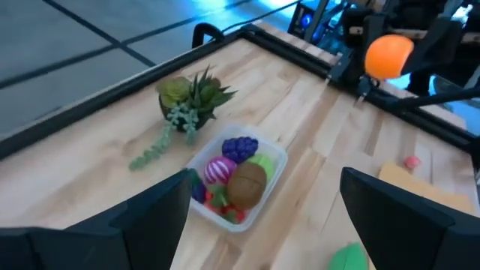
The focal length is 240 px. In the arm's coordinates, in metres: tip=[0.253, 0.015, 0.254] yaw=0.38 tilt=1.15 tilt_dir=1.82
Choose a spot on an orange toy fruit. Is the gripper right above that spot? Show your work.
Orange toy fruit: pixel (391, 49)
Spot straight below the gripper: below the picture
Offset right in the picture ≈ 0.167 m
Offset up in the picture ≈ 0.209 m
Picture right, in the arm's axes = (cos(yaw), sin(yaw)) = (cos(0.38), sin(0.38)) = (0.929, 0.371)
Picture up, in the arm's axes = (-sin(yaw), cos(yaw)) = (-0.371, 0.929)
Move = offset right * picture right + offset up * picture up = 0.167 * (0.929, 0.371) + 0.209 * (-0.371, 0.929) = (0.078, 0.256) m
New position = tip + move = (0.253, 0.015) + (0.078, 0.256) = (0.331, 0.271) m
Length of the move = sqrt(0.078^2 + 0.256^2) = 0.268 m
Lined up (within 0.02 m)? 0.268 >= 0.02, so no
